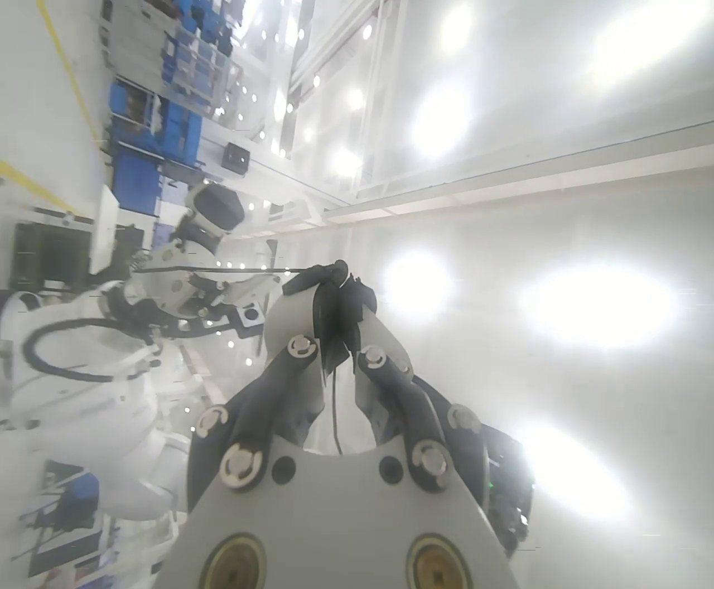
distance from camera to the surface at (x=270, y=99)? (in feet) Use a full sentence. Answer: In camera coordinates, the surface at (x=270, y=99) has a depth of 17.8 ft.
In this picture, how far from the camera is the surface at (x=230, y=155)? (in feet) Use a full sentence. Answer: The surface at (x=230, y=155) lies at roughly 16.8 ft from the camera.
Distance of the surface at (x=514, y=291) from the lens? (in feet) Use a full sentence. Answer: The estimated depth of the surface at (x=514, y=291) from the camera is 9.6 ft.
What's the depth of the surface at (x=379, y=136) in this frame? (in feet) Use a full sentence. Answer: In this image, the depth of the surface at (x=379, y=136) is roughly 15.3 ft.
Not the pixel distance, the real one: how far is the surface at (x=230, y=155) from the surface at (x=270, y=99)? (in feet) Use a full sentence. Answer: The surface at (x=230, y=155) and the surface at (x=270, y=99) sit about 5.3 ft from each other.
